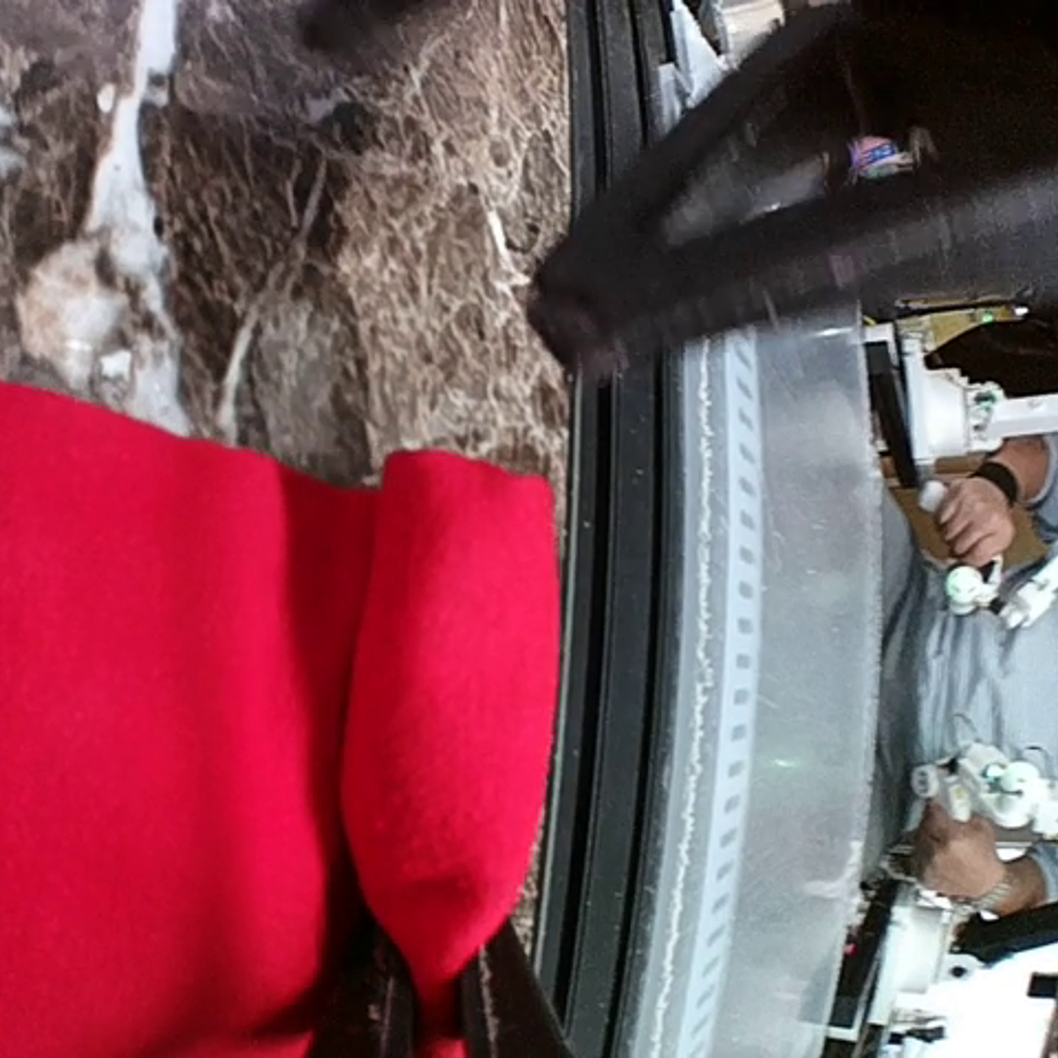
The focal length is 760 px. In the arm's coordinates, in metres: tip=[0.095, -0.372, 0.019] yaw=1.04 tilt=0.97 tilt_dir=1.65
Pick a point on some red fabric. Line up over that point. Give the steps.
Red fabric: at (106, 695)
Where the gripper would land: (381, 908)
Error right in the image ≈ -0.044 m
Error up in the image ≈ 0.036 m
Image right, in the arm's axes = (cos(yaw), sin(yaw)) = (cos(1.04), sin(1.04)) = (0.506, 0.862)
Image up, in the arm's axes = (-sin(yaw), cos(yaw)) = (-0.862, 0.506)
Move = error right × image right + error up × image up = -0.044 × (0.506, 0.862) + 0.036 × (-0.862, 0.506) = (-0.053, -0.020) m
Target = tip + move = (0.095, -0.372) + (-0.053, -0.020) = (0.042, -0.392) m
Length of the move = √((-0.053)² + (-0.020)²) = 0.057 m
Lined up already (within 0.02 m)? 0.057 ≥ 0.02, so no
